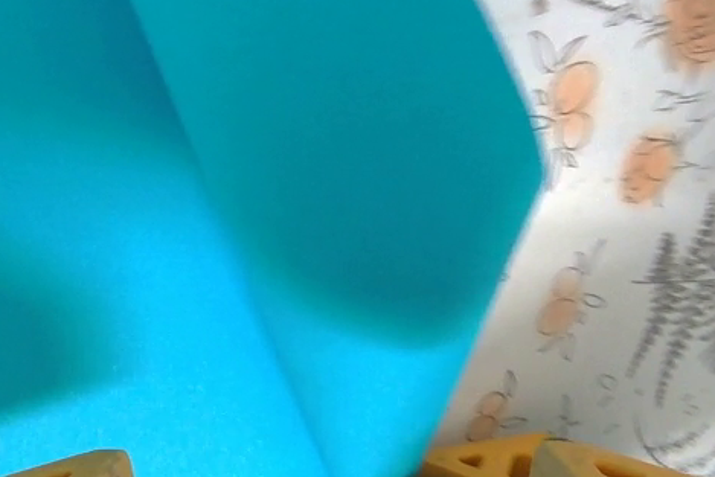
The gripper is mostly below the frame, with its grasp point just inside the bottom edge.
[request] Euclidean distance, fingertips → the leaf-printed table cover seen at (648,326) in centimeters? Number only.
[reply] 13.3
